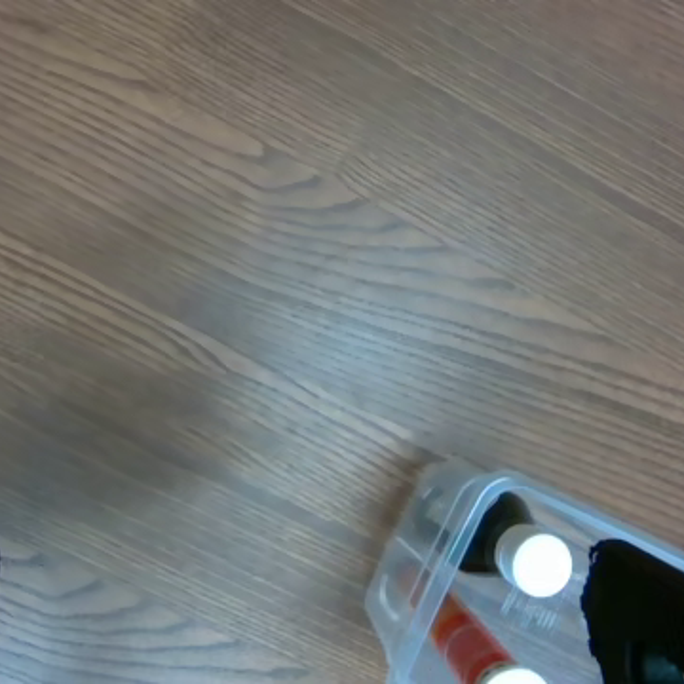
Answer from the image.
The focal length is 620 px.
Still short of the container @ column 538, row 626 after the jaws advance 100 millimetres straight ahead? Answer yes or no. Yes.
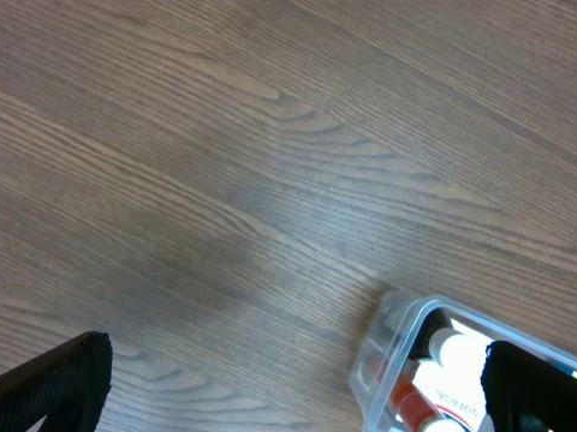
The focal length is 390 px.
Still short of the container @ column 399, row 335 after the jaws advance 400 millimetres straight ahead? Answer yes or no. No.
